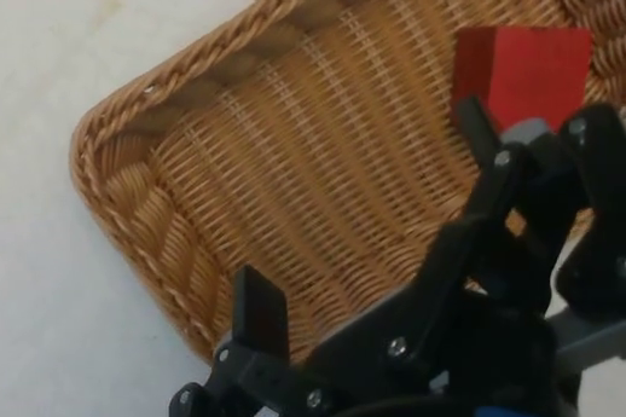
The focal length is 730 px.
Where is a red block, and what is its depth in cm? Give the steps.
Position in the image: (522, 74)
Edges: (453, 79), (586, 79)
Span in pixels = 586 - 453 = 133 px
Physical span ≈ 6.6 cm
Distance from the camera = focal length * physical span / span in pixels = 730 * 6.6 / 133 = 36.2 cm
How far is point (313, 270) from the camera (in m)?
0.440
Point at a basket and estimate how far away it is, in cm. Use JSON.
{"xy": [129, 192], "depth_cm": 38.8}
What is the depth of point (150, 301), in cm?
45.5
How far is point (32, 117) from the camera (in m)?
0.415
